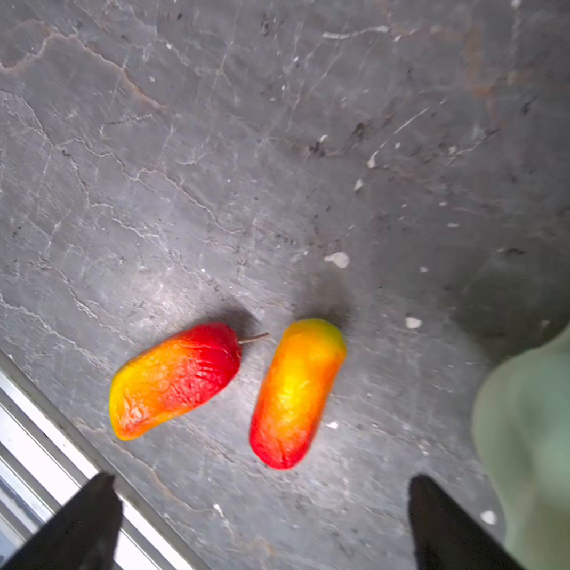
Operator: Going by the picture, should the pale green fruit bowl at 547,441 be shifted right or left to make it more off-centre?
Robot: Right
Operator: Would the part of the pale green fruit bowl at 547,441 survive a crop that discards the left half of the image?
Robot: Yes
